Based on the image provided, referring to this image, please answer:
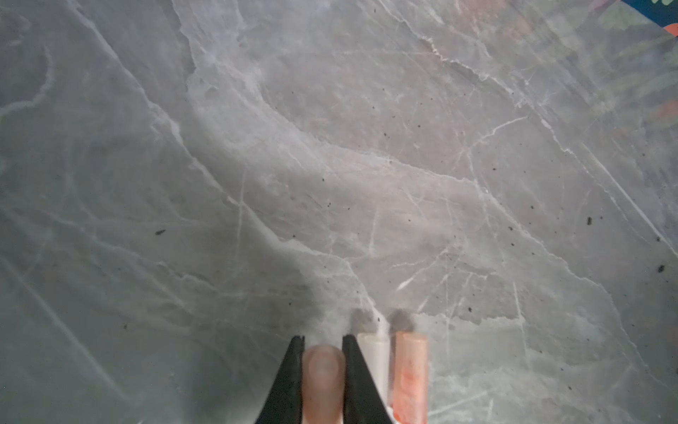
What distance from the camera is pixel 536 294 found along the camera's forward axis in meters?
0.16

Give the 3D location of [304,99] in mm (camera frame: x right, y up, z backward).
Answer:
(-11, 57, -126)

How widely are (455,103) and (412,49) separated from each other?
4.3 centimetres

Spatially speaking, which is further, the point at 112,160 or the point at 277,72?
the point at 277,72

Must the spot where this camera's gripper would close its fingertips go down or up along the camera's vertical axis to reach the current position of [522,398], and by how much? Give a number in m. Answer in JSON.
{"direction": "down", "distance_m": 0.053}

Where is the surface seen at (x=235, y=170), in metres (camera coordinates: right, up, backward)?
(-0.042, 0.019, -0.111)

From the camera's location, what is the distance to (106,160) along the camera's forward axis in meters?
0.10

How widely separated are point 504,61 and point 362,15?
119 mm

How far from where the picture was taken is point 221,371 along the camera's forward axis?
0.10 m

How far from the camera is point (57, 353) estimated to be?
84 mm

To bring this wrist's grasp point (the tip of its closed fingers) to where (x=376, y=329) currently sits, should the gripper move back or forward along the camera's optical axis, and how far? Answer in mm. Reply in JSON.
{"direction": "forward", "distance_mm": 27}

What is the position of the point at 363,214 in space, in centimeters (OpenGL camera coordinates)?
(2.1, 0.0, -12.8)

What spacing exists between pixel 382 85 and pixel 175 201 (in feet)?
0.41

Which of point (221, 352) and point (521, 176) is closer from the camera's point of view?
point (221, 352)

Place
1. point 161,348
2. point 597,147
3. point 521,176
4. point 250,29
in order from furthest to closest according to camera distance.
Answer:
point 597,147
point 521,176
point 250,29
point 161,348

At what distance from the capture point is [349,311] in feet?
0.39

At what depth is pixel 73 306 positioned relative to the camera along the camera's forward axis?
87mm

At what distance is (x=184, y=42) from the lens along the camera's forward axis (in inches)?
4.39

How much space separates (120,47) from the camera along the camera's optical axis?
4.06 inches

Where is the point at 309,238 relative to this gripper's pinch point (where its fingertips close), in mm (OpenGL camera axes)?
(-7, 40, -23)

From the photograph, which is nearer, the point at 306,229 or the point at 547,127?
the point at 306,229

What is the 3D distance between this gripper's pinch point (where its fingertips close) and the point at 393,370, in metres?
0.05

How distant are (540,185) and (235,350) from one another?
222 millimetres

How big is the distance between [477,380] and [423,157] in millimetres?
125

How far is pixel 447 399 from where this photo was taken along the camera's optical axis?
0.13 meters

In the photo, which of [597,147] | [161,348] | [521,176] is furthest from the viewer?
[597,147]

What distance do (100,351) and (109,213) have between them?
4.9 centimetres
